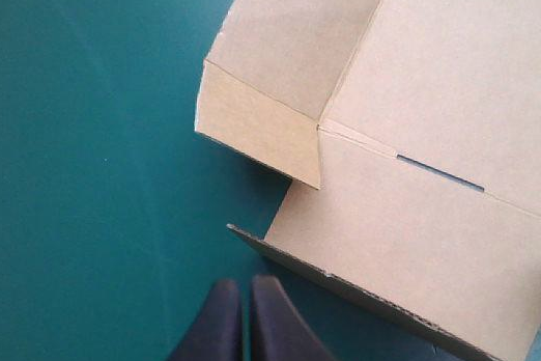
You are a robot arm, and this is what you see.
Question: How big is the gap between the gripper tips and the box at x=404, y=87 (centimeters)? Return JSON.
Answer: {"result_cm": 29.0}

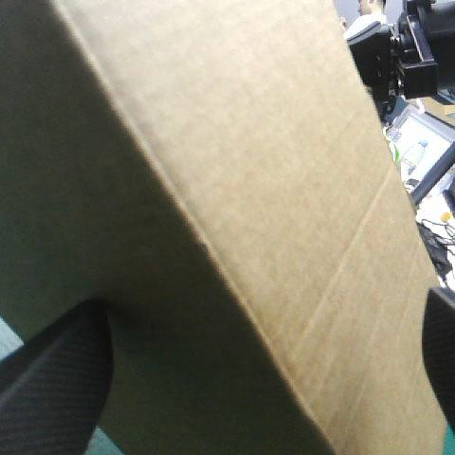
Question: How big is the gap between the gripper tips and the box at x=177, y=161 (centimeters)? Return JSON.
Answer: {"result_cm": 5.2}

